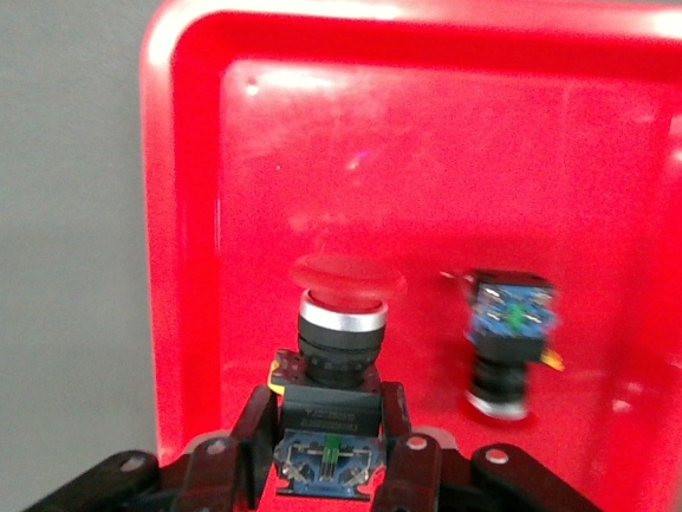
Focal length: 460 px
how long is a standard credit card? A standard credit card is about 85.6 mm long.
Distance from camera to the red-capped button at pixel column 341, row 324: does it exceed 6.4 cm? Yes.
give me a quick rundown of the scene A red plastic tray sits on a plain grey surface. Black gripper fingers are around a push-button switch with a red mushroom cap, and a second switch assembly is in the tray to the right.
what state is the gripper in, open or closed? Partly closed, around a button
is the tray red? Yes, the tray is red.
